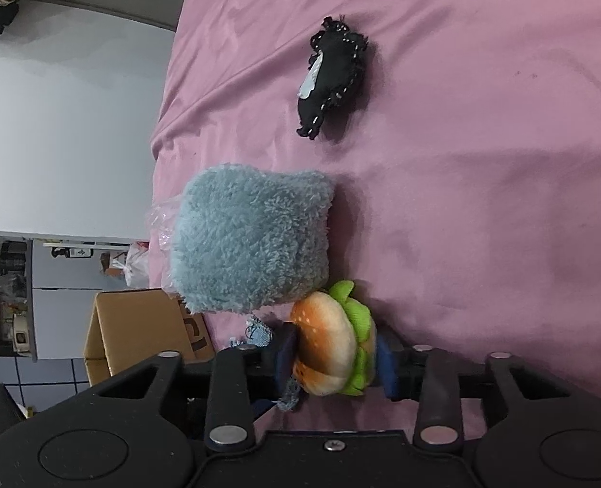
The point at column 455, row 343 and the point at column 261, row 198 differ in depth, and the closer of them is the point at column 455, row 343.
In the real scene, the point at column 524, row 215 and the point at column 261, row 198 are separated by 4 inches, point to point.
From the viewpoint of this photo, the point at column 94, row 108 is 44 inches away.
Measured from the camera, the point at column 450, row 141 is 5 inches away.
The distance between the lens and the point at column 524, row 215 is 4 inches.
